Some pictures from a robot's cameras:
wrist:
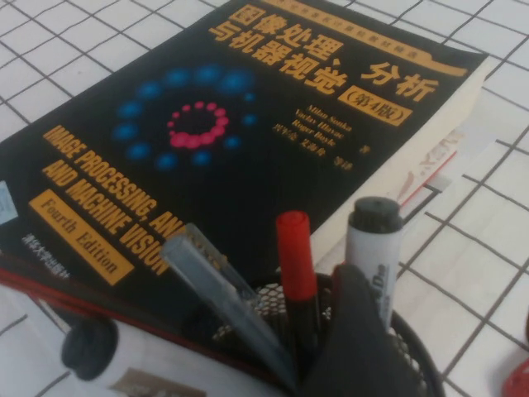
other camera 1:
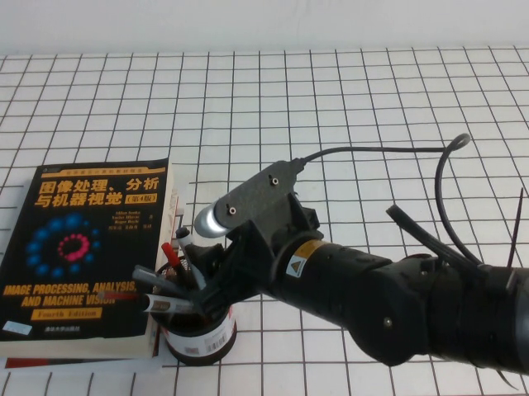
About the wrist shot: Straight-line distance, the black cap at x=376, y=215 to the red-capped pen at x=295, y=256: 2.5 cm.
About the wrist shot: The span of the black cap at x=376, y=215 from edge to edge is 1.3 cm.
